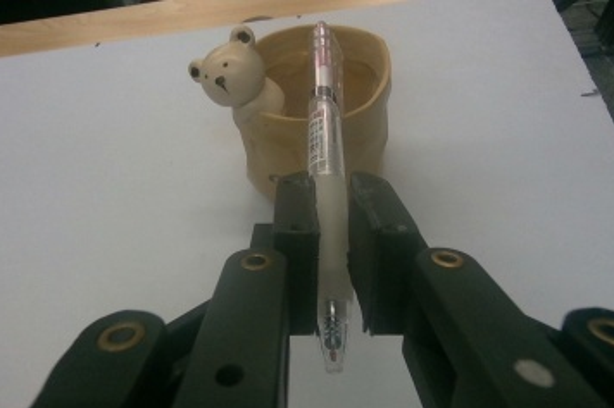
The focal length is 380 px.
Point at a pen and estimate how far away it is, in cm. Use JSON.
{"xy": [330, 271], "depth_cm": 9.6}
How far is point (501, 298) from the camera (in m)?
0.064
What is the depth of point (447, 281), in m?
0.068
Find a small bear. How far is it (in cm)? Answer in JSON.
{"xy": [238, 88], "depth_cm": 15.4}
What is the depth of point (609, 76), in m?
1.056
